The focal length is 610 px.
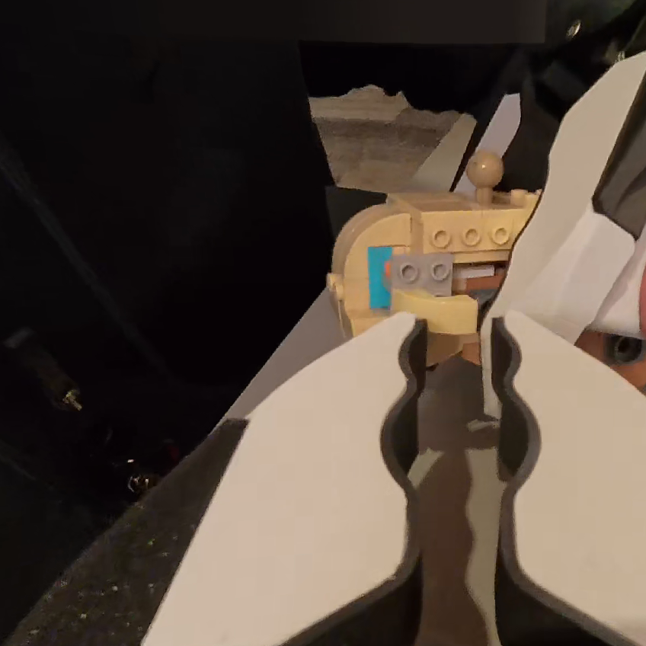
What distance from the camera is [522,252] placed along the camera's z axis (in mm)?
144

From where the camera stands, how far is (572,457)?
8.1 centimetres

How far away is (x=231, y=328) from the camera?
28.4 centimetres

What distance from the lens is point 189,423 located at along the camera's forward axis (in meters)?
0.262

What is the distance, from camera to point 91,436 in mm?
231

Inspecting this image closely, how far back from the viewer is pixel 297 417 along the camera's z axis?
0.098m

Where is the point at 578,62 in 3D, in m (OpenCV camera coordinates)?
(0.074, -0.075, 0.168)

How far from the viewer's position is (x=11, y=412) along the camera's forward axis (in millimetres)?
208

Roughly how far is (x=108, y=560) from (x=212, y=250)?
0.659 ft

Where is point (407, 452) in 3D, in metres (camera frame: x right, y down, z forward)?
(0.015, 0.022, 0.103)

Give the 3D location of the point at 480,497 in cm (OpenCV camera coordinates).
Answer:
(5.1, 5.6, 18.8)

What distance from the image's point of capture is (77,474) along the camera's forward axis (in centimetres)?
22.8

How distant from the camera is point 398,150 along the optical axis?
2.019 meters
